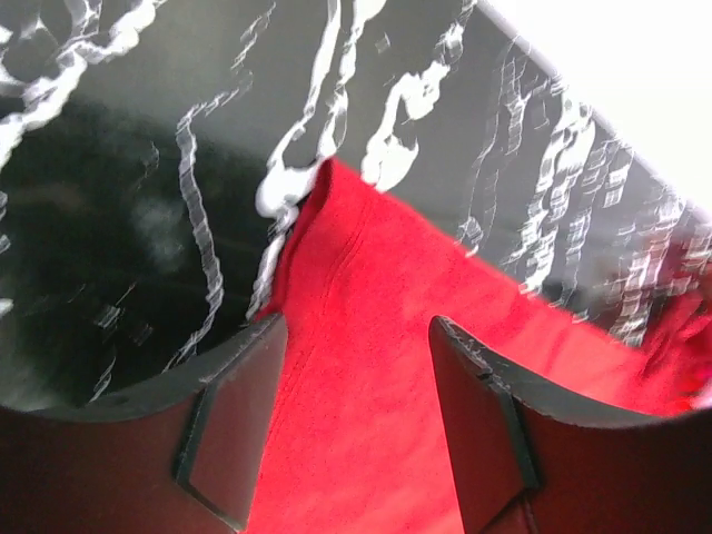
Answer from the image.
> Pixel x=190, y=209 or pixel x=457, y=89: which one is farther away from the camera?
It would be pixel x=457, y=89.
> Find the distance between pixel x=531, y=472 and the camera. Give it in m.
The camera is 0.067 m from pixel x=531, y=472.
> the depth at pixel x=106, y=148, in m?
Approximately 0.109 m.
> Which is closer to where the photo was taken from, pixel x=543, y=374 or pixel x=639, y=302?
Pixel x=543, y=374 is the nearer one.
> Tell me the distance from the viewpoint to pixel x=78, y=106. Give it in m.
About 0.104 m from the camera.
